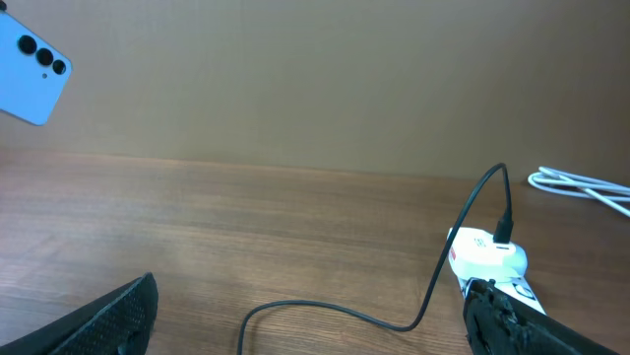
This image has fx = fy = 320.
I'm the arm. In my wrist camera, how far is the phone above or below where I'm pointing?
up by 43 mm

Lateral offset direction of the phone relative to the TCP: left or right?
left

